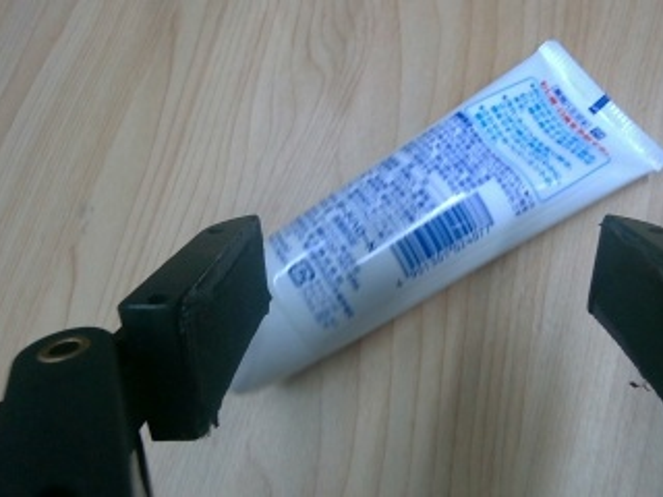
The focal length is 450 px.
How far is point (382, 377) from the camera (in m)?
0.15
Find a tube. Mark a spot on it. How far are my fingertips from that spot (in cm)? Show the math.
Where the fingertips would meet: at (438, 256), depth: about 11.2 cm
Tube: at (535, 148), depth: about 14.0 cm
Forward = object depth - fingertip depth = 14.0 - 11.2 = 2.8 cm
Right of the fingertips: about 3.3 cm
Down from the fingertips: about -3.3 cm
Distance = sqrt(forward^2 + right^2 + down^2) = sqrt(2.8^2 + 3.3^2 + (-3.3)^2) = 5.4 cm
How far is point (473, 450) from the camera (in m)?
0.14
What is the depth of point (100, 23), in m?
0.21
